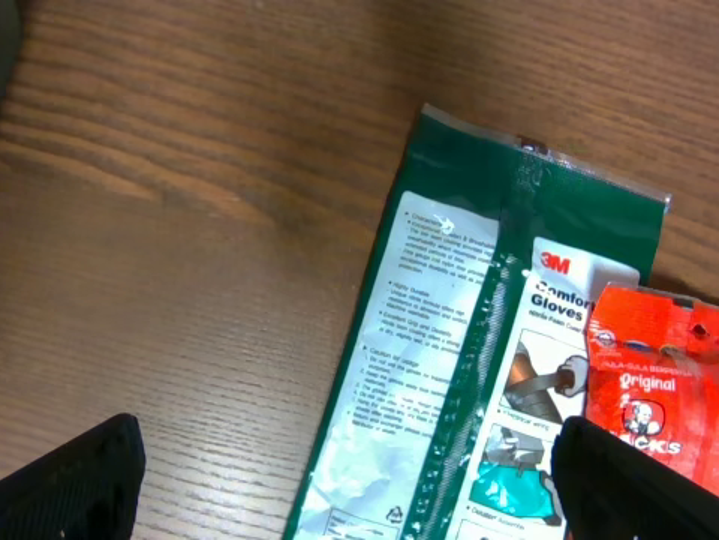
### Determine where the green pack lies with respect to the gripper's fingertips, reporting x, y, z in centimetres with camera axes x forward, y left, z up.
(15.0, -8.8, 5.4)

### Provide the 3D position vector of the red snack packet in the camera's frame, axes x forward, y left, z up, in centimetres.
(22.7, -16.9, -4.5)

